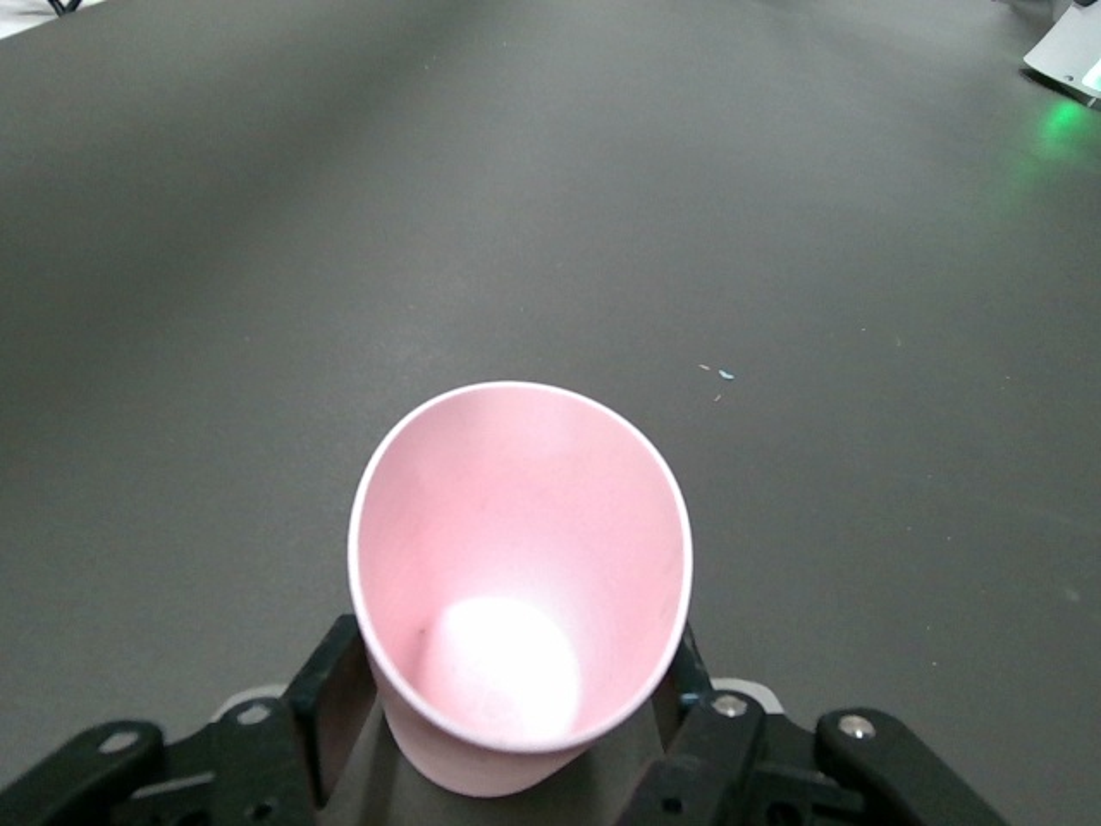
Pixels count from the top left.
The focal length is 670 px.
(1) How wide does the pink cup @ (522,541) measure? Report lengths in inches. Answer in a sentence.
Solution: In reality, the pink cup @ (522,541) is 2.6 in wide.
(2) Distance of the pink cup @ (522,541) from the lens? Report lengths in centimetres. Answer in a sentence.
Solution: The pink cup @ (522,541) has a depth from the camera of 18.1 cm.
